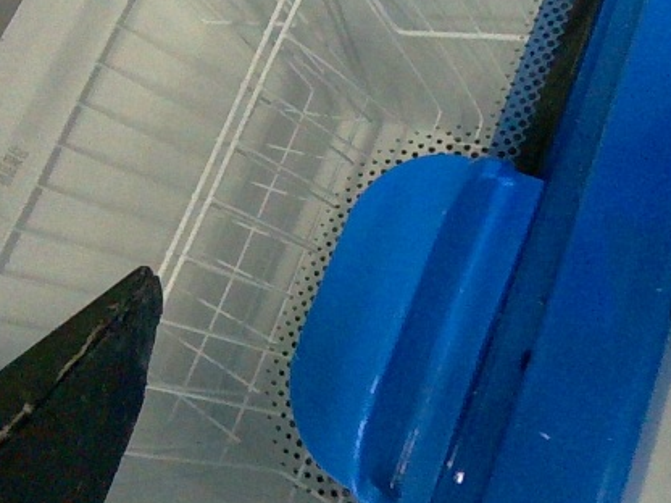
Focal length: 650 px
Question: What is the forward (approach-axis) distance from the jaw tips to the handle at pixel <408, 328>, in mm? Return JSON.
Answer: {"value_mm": 18}

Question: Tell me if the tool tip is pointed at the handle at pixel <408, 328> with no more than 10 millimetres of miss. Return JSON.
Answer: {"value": false}

